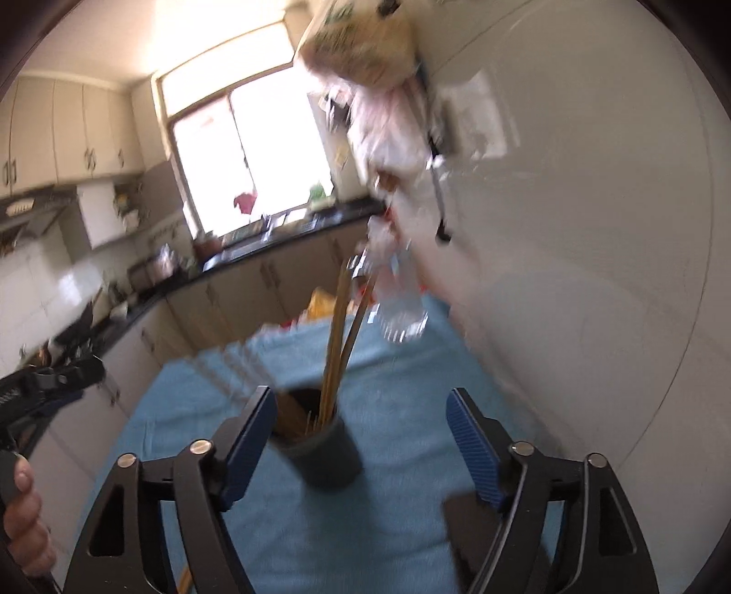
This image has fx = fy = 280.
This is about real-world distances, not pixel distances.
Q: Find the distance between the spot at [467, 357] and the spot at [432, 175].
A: About 0.418 m
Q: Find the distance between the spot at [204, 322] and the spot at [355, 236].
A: About 1.047 m
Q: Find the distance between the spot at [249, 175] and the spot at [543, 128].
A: About 2.020 m
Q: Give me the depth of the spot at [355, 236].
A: About 1.431 m
